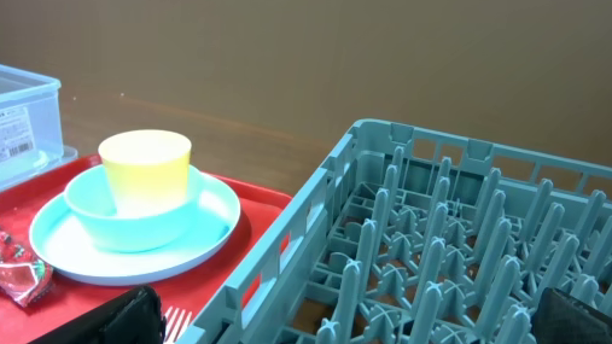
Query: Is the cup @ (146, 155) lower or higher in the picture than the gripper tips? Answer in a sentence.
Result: In the picture, the cup @ (146, 155) appears higher than the gripper tips.
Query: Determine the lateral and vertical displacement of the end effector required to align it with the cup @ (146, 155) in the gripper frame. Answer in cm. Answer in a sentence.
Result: The sideways and vertical offset from the gripper's axis to the cup @ (146, 155) is 19.0 cm to the left and 7.5 cm down.
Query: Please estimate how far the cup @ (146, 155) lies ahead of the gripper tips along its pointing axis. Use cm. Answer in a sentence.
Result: In the gripper's forward direction, the gap from the tips to the cup @ (146, 155) measures 26.1 cm.
